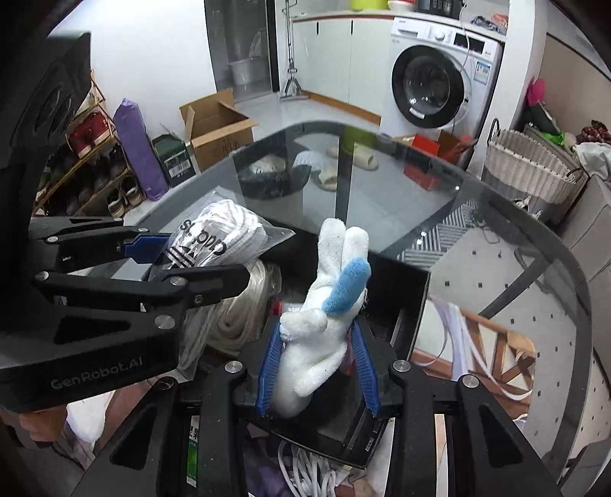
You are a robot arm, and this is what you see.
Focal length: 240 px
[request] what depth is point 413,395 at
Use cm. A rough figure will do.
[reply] 6 centimetres.
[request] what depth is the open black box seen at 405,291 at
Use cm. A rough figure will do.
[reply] 14 centimetres.
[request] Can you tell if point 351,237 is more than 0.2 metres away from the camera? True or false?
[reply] False.
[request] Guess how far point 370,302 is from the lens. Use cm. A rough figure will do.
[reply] 18 centimetres.
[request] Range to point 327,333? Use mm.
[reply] 102 millimetres.
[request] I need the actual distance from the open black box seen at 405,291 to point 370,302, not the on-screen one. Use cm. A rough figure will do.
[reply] 4 centimetres.
